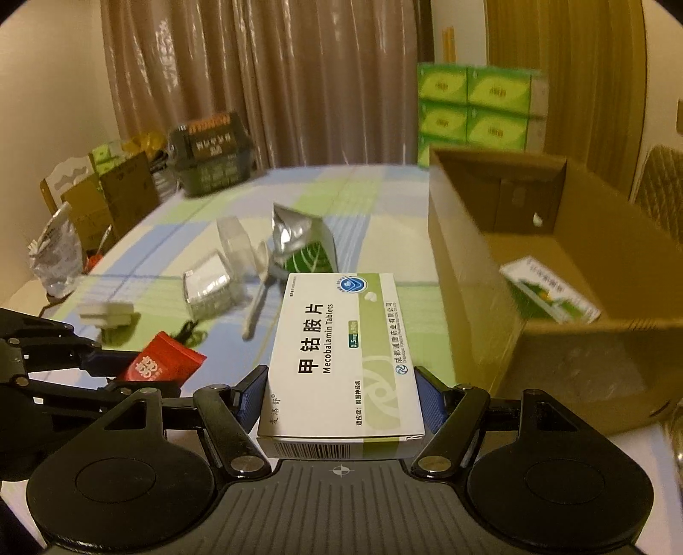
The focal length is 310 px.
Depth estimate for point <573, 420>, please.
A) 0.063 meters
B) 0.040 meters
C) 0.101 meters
A)
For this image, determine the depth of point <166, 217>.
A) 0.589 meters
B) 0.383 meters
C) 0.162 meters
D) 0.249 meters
A)
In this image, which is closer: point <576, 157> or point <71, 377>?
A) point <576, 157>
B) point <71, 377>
B)
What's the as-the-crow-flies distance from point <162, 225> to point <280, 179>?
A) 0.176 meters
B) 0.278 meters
B)
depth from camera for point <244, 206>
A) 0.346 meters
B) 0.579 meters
B)
